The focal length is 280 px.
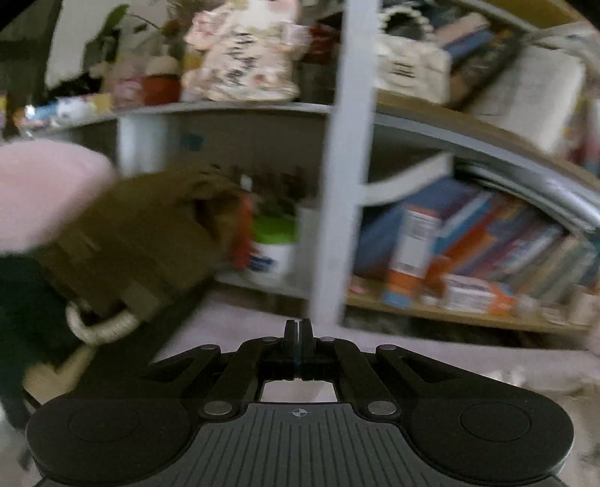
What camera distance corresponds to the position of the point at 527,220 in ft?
1.192

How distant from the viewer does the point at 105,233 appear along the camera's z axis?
0.247 m

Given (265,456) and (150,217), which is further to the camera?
(150,217)

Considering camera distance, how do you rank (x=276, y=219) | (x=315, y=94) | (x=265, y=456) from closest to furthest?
(x=265, y=456), (x=315, y=94), (x=276, y=219)

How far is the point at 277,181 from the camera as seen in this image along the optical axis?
1.827ft

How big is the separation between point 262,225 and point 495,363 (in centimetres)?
44.0

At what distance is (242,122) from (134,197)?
37.3cm

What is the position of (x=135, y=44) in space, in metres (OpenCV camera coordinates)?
(-0.343, -0.439, 0.374)

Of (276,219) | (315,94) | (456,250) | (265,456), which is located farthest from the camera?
(276,219)

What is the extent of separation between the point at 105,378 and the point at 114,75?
543mm

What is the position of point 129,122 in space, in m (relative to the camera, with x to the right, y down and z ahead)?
(-0.322, -0.252, 0.408)

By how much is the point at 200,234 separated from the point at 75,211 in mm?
178

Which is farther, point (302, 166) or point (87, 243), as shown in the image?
point (302, 166)

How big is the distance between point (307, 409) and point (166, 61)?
0.504m

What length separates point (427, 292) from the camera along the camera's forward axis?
41.2 cm

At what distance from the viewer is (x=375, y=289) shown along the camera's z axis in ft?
1.414

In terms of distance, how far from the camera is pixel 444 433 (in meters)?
0.046

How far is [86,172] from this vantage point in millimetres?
326

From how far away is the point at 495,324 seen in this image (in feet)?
1.242

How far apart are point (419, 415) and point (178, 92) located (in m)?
0.501

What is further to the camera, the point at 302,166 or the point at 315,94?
the point at 302,166

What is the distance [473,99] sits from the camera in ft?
1.016

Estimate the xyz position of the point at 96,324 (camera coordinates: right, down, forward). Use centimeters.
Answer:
(-24.1, 8.0, 25.8)
